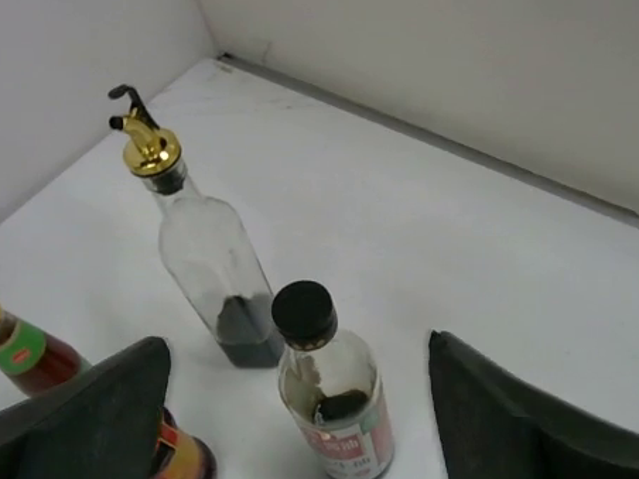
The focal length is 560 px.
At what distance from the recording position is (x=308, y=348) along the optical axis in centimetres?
28.2

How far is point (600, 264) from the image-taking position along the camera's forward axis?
537 millimetres

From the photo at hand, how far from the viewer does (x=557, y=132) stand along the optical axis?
1.885 ft

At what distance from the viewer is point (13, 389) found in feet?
1.822

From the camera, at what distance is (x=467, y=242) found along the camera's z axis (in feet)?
1.899

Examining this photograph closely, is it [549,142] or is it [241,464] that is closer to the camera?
[241,464]

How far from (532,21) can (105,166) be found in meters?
0.540

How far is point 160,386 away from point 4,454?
66 mm

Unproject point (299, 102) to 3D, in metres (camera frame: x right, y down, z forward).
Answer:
(-0.027, -0.182, 0.759)

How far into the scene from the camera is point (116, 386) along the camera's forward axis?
110 mm

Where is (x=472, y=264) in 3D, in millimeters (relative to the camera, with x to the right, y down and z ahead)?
(154, 26, 561)

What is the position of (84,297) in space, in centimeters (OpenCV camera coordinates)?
(-26.3, 6.5, 61.8)

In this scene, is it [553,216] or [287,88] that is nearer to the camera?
[553,216]

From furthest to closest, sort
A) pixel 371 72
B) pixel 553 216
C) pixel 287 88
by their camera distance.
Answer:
pixel 287 88
pixel 371 72
pixel 553 216

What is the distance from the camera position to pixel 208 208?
392mm

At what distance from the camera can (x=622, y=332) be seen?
49.2 cm

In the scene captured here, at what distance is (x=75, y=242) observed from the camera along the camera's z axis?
0.673 metres

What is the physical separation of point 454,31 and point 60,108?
49.7 centimetres

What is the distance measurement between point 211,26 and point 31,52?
0.262m

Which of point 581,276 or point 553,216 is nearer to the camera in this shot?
point 581,276

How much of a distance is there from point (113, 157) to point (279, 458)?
0.478 metres

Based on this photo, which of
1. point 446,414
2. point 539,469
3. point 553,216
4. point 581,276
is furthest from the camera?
point 553,216

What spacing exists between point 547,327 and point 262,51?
0.537 meters
